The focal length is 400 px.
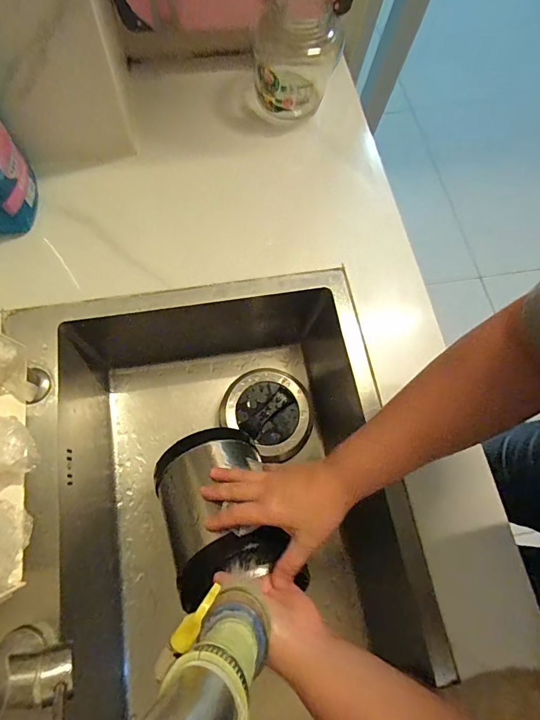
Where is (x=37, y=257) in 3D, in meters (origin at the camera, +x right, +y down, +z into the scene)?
(-0.334, -0.147, 0.541)

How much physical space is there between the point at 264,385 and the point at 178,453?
0.179m

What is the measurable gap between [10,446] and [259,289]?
332mm

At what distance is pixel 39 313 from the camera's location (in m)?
0.479

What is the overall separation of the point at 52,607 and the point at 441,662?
1.300 feet

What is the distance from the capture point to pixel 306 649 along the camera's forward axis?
333mm

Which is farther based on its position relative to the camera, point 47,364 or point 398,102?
point 398,102

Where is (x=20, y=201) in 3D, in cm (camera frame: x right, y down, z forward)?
(-31.6, -20.1, 47.4)

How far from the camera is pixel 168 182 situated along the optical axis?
56.9cm

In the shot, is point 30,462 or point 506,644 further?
point 506,644

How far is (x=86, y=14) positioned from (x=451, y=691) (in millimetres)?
777

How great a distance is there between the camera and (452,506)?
1.546ft

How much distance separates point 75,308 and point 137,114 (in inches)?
11.19

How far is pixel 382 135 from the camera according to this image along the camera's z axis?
1155mm

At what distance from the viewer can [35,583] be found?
16.17 inches

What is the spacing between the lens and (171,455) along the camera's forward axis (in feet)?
1.732

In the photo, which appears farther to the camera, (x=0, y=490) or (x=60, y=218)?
(x=60, y=218)

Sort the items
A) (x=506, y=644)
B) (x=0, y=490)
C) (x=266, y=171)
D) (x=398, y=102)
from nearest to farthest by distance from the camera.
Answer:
(x=0, y=490)
(x=506, y=644)
(x=266, y=171)
(x=398, y=102)

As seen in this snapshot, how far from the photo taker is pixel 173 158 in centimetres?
57.6

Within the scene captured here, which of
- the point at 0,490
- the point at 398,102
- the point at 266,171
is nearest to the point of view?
the point at 0,490

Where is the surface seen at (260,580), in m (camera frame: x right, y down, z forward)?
(-0.011, 0.213, 0.402)

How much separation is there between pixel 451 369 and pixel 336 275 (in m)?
0.217

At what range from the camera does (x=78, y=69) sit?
0.443 m
